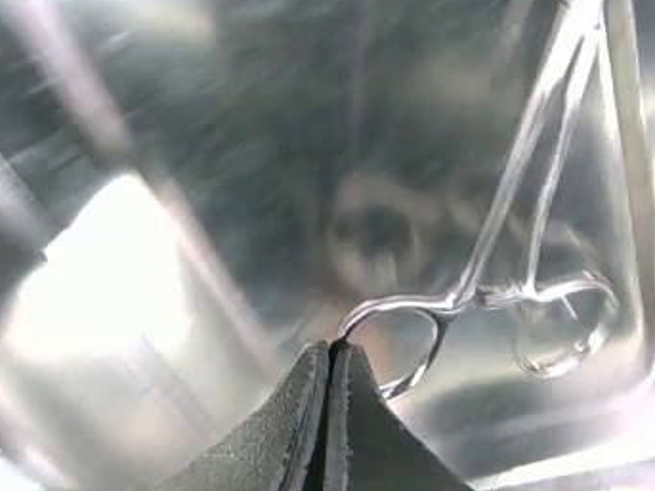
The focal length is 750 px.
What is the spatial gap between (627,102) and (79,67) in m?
0.097

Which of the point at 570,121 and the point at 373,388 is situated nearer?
the point at 373,388

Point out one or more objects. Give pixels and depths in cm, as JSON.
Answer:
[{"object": "clamp", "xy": [583, 2], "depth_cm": 12.3}]

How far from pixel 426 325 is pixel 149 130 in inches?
2.97

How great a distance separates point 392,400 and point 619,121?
90mm

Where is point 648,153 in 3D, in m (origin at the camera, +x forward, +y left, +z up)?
(0.142, -0.062, 0.018)

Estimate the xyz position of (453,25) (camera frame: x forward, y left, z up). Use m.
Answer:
(0.126, -0.021, 0.037)

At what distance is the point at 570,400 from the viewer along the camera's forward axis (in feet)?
0.626

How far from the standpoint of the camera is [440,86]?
0.437 ft

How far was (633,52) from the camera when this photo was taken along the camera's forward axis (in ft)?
0.422

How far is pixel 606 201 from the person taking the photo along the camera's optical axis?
14.9cm

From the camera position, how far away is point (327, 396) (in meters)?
0.111

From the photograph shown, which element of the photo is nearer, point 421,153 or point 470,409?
point 421,153

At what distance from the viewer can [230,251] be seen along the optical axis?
0.157 meters

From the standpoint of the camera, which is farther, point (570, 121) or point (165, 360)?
point (165, 360)

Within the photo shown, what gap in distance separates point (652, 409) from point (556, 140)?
9.3 centimetres

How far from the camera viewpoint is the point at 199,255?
0.158 meters

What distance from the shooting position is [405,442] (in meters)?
0.092
